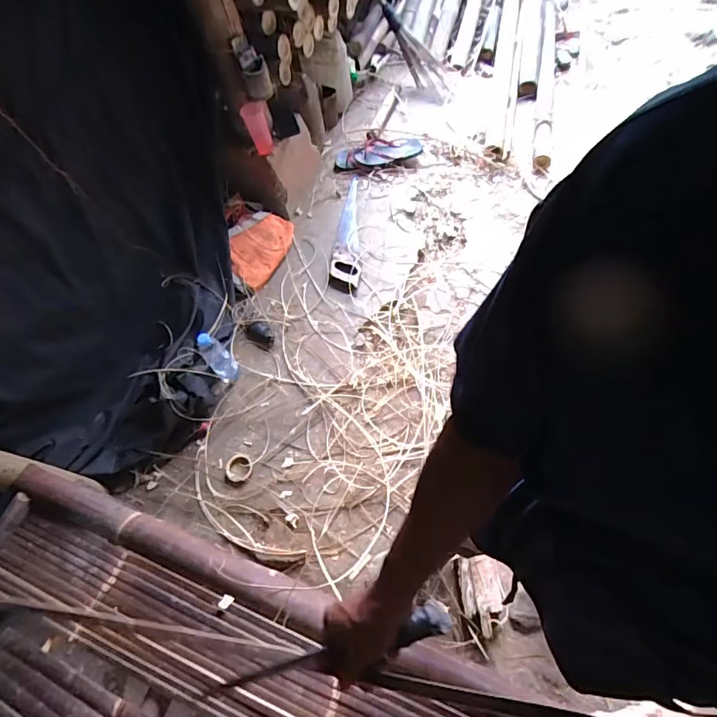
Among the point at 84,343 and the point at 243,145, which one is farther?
the point at 243,145

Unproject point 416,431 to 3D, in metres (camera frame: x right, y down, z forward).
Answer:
(0.169, 0.211, 1.372)

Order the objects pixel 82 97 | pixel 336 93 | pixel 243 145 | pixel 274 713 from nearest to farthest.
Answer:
pixel 274 713
pixel 82 97
pixel 243 145
pixel 336 93

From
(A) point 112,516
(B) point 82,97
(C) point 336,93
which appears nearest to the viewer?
(A) point 112,516

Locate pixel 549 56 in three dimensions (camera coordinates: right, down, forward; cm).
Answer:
(84.0, -132.7, 202.9)

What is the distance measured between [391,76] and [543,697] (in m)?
2.243

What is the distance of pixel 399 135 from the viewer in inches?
73.24

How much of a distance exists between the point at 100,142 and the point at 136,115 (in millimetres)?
135

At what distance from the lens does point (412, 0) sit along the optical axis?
208.5 centimetres

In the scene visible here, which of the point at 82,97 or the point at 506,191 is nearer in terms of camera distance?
the point at 82,97

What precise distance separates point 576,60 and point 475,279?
1312 millimetres

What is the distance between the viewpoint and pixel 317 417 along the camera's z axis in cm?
141.8

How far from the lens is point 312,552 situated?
1.278 metres

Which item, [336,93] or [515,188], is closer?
[515,188]

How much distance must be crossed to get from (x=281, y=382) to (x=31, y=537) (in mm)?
709

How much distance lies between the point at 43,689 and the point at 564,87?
2.531m

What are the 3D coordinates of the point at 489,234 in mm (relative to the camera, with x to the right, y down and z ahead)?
(471, -445, 1675)

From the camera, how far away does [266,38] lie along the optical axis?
4.670 ft

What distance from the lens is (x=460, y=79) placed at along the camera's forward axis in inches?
78.71

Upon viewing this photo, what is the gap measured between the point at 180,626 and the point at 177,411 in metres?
0.604

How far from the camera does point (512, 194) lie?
1.734 metres

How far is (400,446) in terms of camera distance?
4.488 ft

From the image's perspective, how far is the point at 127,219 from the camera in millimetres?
1421
